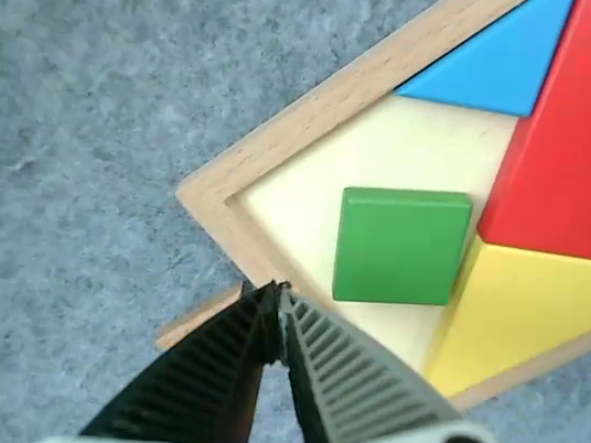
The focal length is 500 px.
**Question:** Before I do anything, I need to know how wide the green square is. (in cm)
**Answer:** Close to 4 cm.

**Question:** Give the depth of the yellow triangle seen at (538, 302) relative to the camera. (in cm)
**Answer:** Looks like 15 cm.

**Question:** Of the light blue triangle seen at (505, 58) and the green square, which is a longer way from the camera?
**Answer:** Farther: the green square

